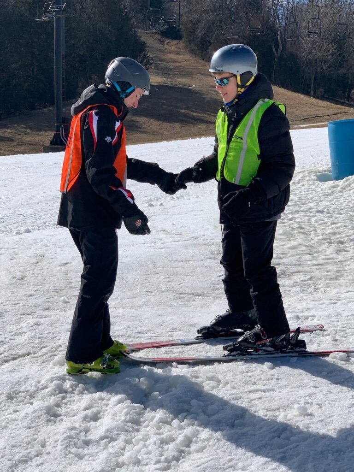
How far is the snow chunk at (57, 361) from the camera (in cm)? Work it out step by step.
Endpoints: (50, 362), (64, 362)
Real size ≈ 8.5 cm
Size in pixels = 64 − 50 = 14 px
Focal length ≈ 590 px
Depth = focal length × real size ÷ size in pixels = 590 × 8.5 ÷ 14 = 358.2 cm
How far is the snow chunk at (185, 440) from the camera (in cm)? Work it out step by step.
Endpoints: (177, 440), (191, 440)
Real size ≈ 6.5 cm
Size in pixels = 191 − 177 = 14 px
Depth = focal length × real size ÷ size in pixels = 590 × 6.5 ÷ 14 = 273.9 cm
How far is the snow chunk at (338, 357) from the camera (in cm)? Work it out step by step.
Endpoints: (329, 355), (350, 358)
Real size ≈ 12.4 cm
Size in pixels = √((350 − 329)² + (358 − 355)²) = 21 px
Depth = focal length × real size ÷ size in pixels = 590 × 12.4 ÷ 21 = 348.4 cm
